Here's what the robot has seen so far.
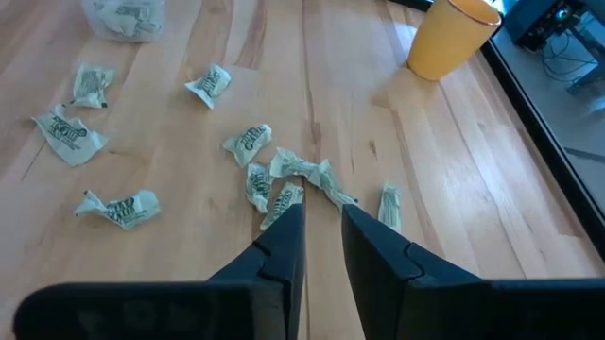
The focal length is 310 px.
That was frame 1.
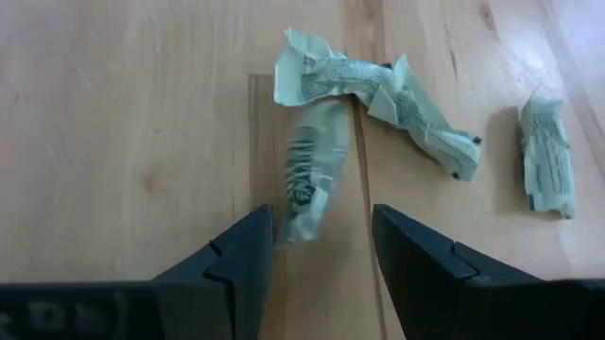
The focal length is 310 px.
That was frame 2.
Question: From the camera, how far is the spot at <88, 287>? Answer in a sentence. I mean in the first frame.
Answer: The spot at <88, 287> sits 3.4cm from the camera.

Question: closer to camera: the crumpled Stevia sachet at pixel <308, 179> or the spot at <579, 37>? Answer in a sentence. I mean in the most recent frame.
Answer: Between the crumpled Stevia sachet at pixel <308, 179> and the spot at <579, 37>, the one closer to the camera is the crumpled Stevia sachet at pixel <308, 179>.

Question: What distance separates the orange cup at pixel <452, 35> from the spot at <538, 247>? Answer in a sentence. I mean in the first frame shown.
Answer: The distance of the orange cup at pixel <452, 35> from the spot at <538, 247> is about 27.0cm.

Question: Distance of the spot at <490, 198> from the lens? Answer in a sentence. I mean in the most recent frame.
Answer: The depth of the spot at <490, 198> is 12.7cm.

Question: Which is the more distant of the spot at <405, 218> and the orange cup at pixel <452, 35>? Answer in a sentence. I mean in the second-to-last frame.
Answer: Checking the spot at <405, 218> against the orange cup at pixel <452, 35>, the farther from the camera turns out to be the orange cup at pixel <452, 35>.

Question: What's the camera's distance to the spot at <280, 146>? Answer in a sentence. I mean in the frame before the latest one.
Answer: The range from the camera to the spot at <280, 146> is 30.3cm.

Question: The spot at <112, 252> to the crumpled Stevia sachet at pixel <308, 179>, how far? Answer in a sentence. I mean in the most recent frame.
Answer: Going straight from the spot at <112, 252> to the crumpled Stevia sachet at pixel <308, 179> covers 6.6cm.

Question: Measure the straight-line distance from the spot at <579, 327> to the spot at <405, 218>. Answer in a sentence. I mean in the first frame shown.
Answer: The distance of the spot at <579, 327> from the spot at <405, 218> is about 27.2cm.

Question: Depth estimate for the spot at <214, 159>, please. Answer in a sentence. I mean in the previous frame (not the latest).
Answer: The spot at <214, 159> has a depth from the camera of 27.3cm.

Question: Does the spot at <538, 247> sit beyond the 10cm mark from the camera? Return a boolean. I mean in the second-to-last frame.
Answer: true

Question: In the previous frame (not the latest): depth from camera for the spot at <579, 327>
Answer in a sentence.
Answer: The image puts the spot at <579, 327> at a depth of 3.7cm.

